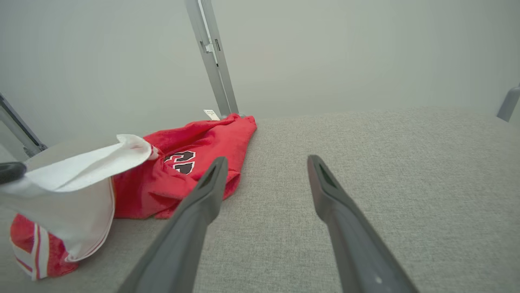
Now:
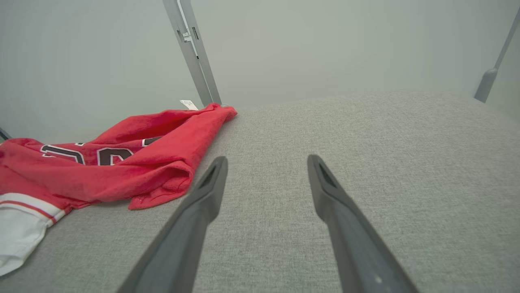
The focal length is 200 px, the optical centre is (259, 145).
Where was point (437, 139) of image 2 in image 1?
[465, 162]
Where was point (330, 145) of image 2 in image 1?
[355, 163]
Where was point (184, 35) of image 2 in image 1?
[207, 46]
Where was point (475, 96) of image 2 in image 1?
[498, 114]
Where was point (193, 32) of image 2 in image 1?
[215, 43]
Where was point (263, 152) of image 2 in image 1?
[286, 167]
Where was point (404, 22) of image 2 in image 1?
[426, 38]
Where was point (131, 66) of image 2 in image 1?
[154, 74]
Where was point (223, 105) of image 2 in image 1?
[243, 115]
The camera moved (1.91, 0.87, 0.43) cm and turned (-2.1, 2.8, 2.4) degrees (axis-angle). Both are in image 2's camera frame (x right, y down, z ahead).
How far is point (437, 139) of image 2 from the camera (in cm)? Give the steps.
In image 1: (465, 162)
Lens distortion: too large to triangulate
Estimated depth ≈ 23.7 cm
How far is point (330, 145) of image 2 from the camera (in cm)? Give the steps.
In image 1: (355, 163)
Lens distortion: small
Without the rotation = (355, 163) rotated by (2.1, -2.8, -2.4) degrees = (344, 152)
Disparity in x = 344 - 330 = 14 px
Pixels from centre = 344 - 259 = 85 px
Depth = (focal length · move right - pixels from centre · move ahead) / disparity = (200 · 1.91 - 85 · 0.43) / 14 = (382 - 36.55) / 14 = 345.45 / 14 = 24.7 cm
